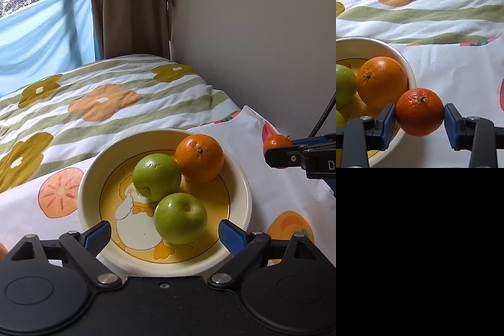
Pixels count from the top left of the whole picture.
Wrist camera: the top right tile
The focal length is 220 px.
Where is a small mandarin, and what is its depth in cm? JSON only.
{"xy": [420, 112], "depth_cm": 13.2}
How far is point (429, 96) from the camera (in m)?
0.14
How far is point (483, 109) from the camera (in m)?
0.25
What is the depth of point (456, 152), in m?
0.22
